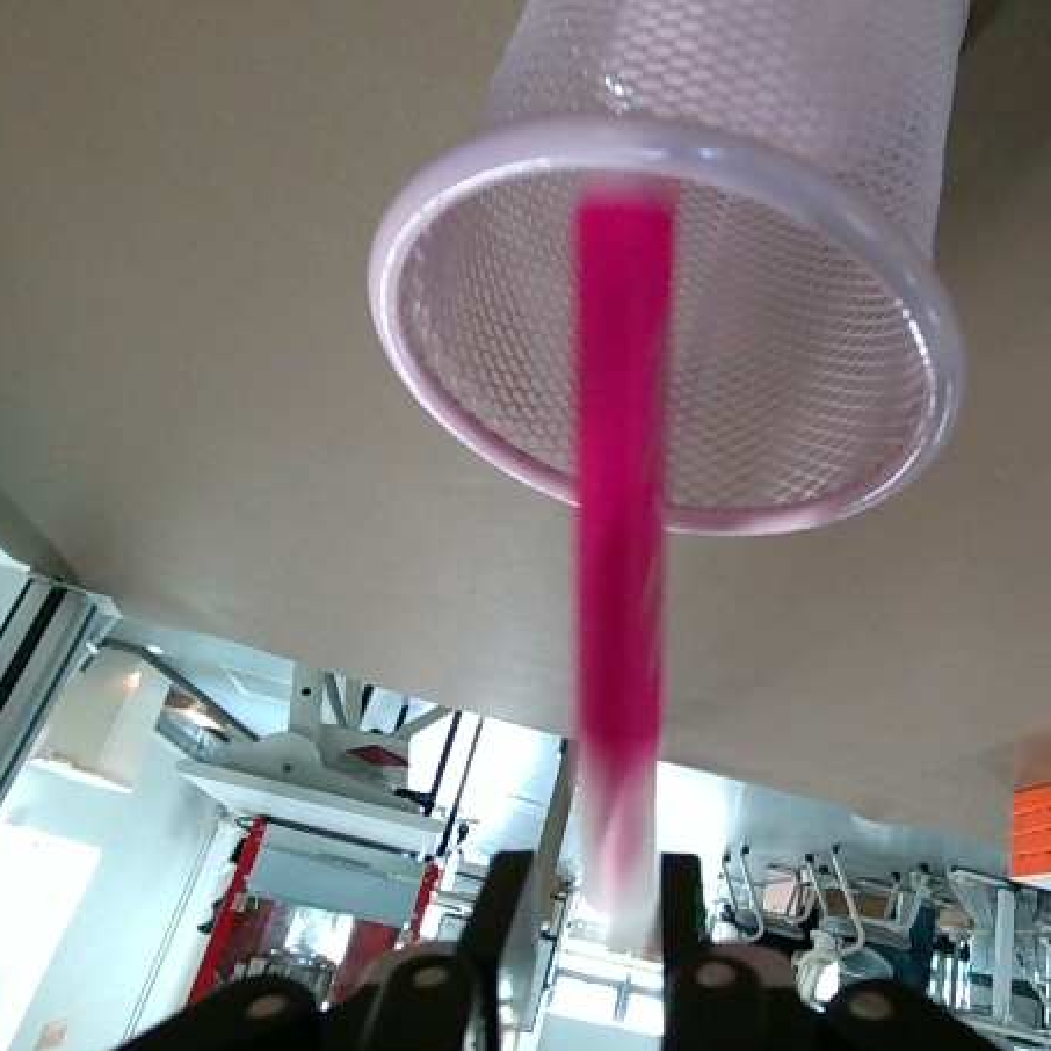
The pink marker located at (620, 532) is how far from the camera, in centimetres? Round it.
13
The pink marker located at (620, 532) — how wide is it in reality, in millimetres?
13
